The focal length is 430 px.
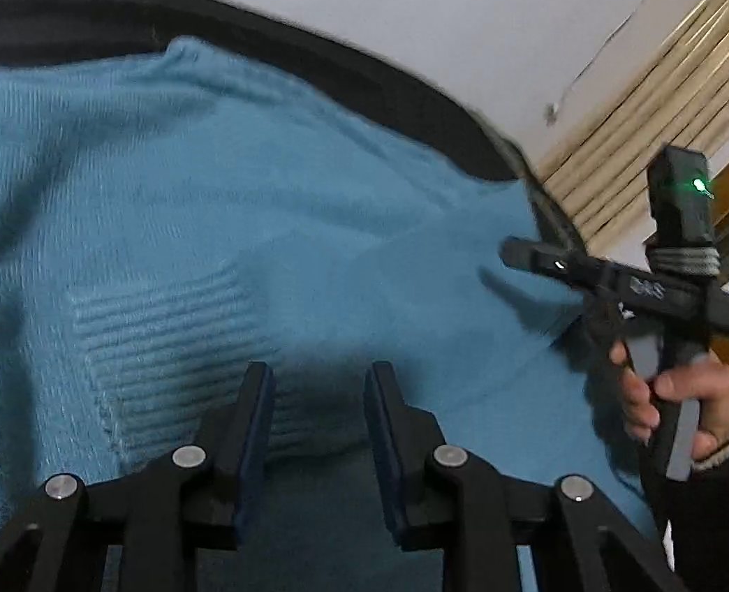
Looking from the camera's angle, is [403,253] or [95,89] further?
[403,253]

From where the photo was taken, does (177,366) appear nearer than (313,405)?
Yes

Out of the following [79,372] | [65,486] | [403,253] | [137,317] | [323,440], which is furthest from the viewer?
[403,253]

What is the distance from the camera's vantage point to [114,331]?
12.4 centimetres

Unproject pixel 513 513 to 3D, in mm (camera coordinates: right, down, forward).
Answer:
(29, 41, 70)

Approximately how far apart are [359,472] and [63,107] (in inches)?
7.96

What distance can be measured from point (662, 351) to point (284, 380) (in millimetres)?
242

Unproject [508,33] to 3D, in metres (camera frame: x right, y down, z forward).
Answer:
(0.382, -0.642, 0.888)

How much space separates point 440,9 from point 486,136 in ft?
1.548

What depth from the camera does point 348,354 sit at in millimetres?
181

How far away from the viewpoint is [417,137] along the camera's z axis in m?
0.415

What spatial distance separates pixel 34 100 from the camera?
5.09 inches

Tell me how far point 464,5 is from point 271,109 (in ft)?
2.741

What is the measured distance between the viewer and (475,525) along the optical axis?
6.2 centimetres

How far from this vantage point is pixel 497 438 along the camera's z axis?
22.1cm

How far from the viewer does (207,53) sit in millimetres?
239

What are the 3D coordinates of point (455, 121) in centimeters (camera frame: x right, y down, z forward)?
(12.9, -23.4, 54.3)

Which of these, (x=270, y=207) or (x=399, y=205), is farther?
(x=399, y=205)

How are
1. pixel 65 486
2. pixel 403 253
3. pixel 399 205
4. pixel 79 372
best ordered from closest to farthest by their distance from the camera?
pixel 65 486 → pixel 79 372 → pixel 403 253 → pixel 399 205

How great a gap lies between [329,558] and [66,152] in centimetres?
19.2

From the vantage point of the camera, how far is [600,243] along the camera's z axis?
3.526ft

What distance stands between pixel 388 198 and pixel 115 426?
8.73 inches

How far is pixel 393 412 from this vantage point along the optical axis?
9.8 cm
